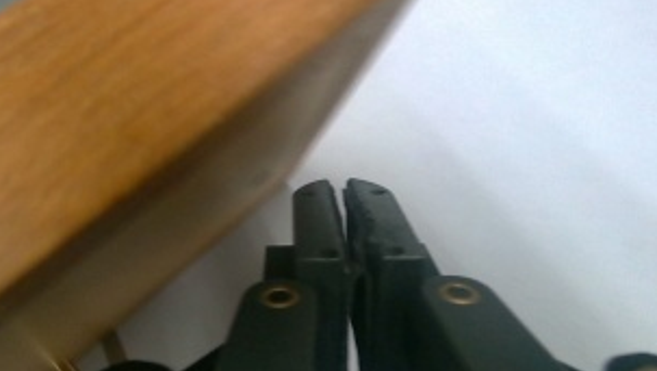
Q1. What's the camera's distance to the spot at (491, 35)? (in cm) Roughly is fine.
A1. 19 cm

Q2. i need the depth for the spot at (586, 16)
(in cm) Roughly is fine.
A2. 19 cm

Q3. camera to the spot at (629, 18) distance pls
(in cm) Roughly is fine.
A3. 19 cm

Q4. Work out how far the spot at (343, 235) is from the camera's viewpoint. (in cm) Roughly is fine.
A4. 9 cm

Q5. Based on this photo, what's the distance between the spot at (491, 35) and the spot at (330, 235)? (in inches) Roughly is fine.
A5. 6 in

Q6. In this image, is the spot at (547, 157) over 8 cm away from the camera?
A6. yes

